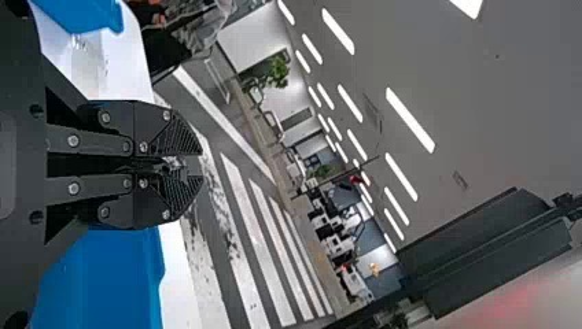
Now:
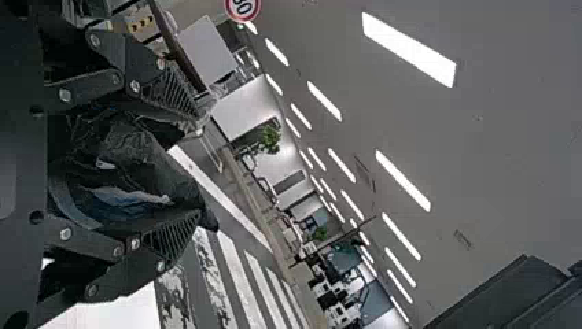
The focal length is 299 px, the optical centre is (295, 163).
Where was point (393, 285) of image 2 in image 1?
[387, 223]
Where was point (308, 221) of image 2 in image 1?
[312, 159]
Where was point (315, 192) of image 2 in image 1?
[321, 131]
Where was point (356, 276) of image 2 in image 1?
[353, 213]
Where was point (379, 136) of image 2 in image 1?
[391, 73]
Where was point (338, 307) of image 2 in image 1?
[334, 238]
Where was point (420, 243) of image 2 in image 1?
[419, 183]
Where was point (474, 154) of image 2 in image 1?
[486, 95]
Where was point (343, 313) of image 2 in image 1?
[339, 243]
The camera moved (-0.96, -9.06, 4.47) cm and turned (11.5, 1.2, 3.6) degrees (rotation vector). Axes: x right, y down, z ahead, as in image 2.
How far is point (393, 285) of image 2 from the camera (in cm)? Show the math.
Match in image 1: (387, 223)
Lens distortion: small
Without the rotation = (387, 223) rotated by (-11.5, -1.2, -3.6) degrees = (391, 282)
Disparity in y = 282 - 285 = -3 px, too small to triangulate
Estimated depth ≈ 835.5 cm
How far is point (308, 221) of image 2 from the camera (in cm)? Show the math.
Match in image 1: (312, 159)
Lens distortion: small
Without the rotation = (312, 159) rotated by (-11.5, -1.2, -3.6) degrees = (308, 219)
Disparity in y = 219 - 221 = -2 px, too small to triangulate
Estimated depth ≈ 859.7 cm
